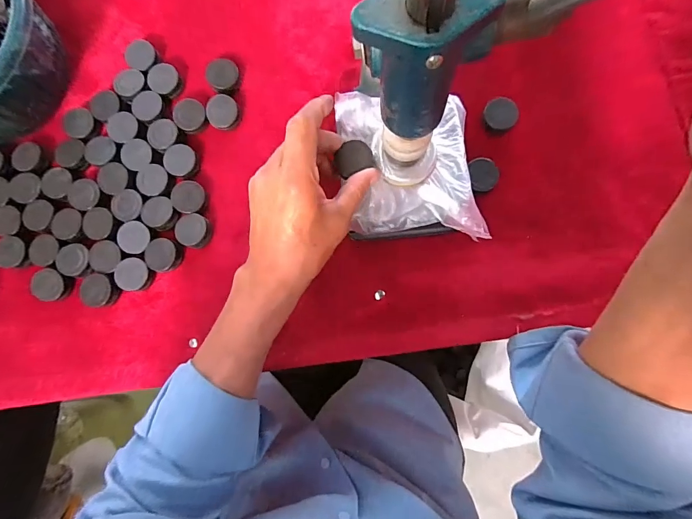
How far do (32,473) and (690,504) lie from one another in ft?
2.491

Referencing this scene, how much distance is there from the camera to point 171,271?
37.3 centimetres

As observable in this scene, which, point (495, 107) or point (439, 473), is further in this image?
point (439, 473)

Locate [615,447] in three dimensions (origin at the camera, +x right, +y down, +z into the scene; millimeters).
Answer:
(147, 103, 206)

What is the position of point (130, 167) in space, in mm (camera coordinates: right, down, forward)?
(-219, -94, 382)

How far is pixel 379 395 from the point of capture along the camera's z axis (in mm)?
514

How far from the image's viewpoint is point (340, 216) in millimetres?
291

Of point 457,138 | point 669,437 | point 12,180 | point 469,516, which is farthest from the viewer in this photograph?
point 469,516

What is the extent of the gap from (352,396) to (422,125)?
1.256 feet

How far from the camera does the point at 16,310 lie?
1.263ft

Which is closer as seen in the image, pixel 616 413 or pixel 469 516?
pixel 616 413

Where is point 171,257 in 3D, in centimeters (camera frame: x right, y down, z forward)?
(-17.1, -0.2, 36.9)

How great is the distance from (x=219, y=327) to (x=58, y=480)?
2.224 ft

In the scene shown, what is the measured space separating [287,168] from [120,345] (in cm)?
26.4

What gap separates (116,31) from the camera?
421 mm

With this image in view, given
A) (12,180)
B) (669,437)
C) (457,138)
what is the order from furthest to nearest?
(12,180) → (457,138) → (669,437)

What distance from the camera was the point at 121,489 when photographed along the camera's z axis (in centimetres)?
27.8

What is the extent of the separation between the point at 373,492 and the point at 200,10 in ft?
1.780

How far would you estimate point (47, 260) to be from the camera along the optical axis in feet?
1.230

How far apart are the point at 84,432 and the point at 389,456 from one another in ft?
2.305

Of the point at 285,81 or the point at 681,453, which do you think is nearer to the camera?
the point at 681,453

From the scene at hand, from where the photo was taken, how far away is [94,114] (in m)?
0.393

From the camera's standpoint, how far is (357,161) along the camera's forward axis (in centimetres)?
32.0
